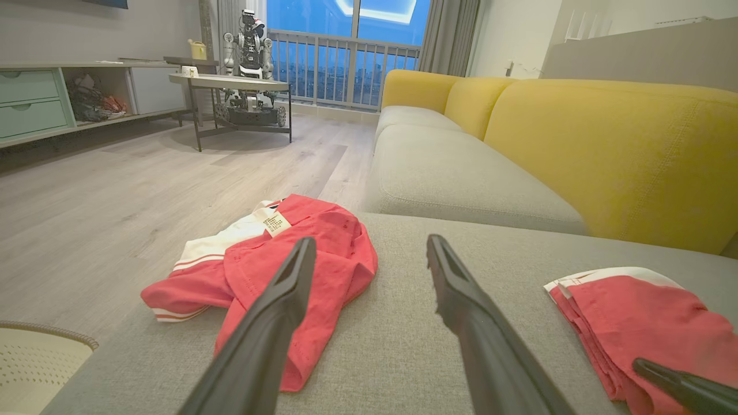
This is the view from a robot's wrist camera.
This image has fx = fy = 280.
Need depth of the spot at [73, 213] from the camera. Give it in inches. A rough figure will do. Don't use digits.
forty-two inches

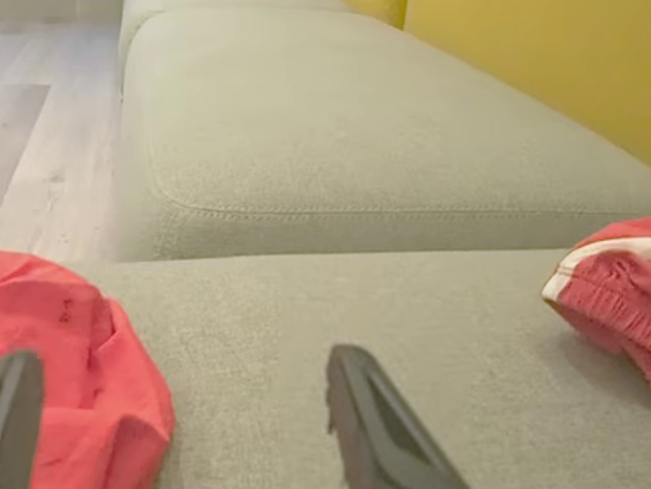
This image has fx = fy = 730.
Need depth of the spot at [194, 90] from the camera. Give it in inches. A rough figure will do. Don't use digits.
thirty-five inches

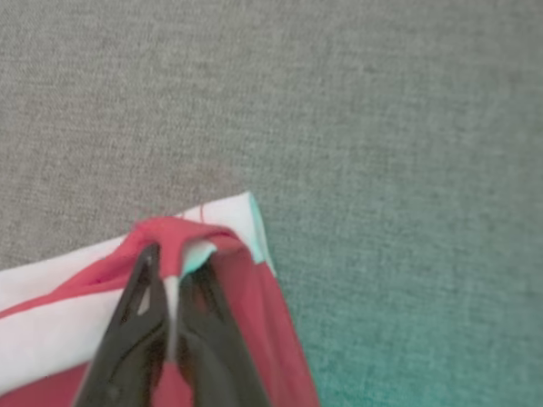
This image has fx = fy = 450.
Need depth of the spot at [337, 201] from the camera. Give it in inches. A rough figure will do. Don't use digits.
five inches

